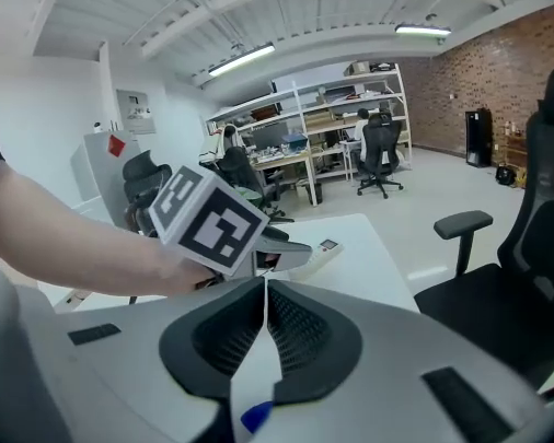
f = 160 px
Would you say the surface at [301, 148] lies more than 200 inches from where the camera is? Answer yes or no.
no

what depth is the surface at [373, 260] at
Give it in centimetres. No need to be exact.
approx. 30 centimetres

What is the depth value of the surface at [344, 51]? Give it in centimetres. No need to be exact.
approx. 210 centimetres

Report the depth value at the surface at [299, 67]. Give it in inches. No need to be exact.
approx. 98 inches

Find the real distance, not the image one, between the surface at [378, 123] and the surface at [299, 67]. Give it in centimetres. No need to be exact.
approx. 233 centimetres

